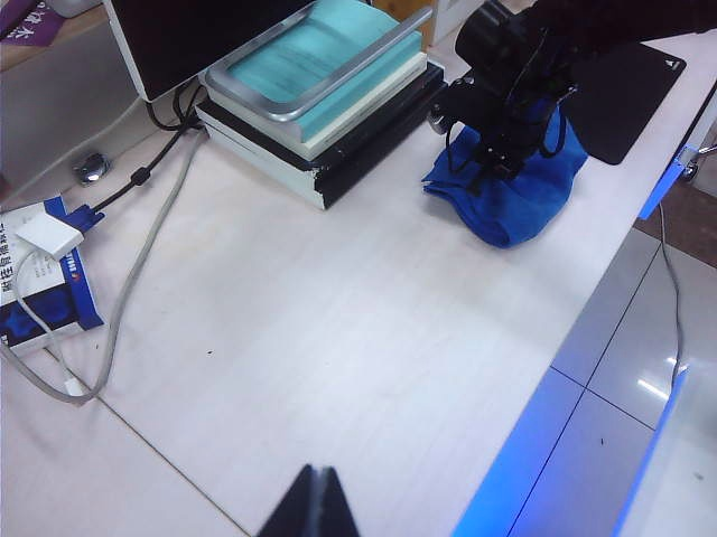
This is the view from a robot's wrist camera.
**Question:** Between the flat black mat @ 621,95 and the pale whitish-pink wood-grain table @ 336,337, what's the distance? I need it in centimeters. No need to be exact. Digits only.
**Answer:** 60

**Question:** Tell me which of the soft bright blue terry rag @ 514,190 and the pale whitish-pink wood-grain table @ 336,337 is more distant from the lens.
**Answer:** soft bright blue terry rag

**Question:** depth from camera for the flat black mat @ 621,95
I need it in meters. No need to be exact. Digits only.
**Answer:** 0.79

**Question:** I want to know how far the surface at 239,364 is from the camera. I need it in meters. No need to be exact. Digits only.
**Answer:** 0.52

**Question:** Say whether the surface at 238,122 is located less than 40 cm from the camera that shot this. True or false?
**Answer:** False.

